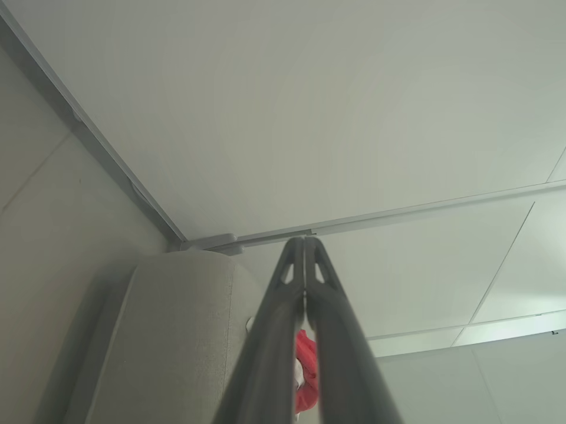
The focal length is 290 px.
nearer item, pixel (x=545, y=386) vs the seat at (x=178, y=329) = seat at (x=178, y=329)
distance camera to pixel (x=402, y=121) (inches) = 26.5
camera range to pixel (x=369, y=322) (inches) = 57.0
farther one between pixel (x=28, y=262) and pixel (x=395, y=204) = pixel (x=395, y=204)
line length pixel (x=240, y=236) to the seat at (x=178, y=329) (inches) = 19.0
pixel (x=240, y=236) camera range (inches) = 39.1
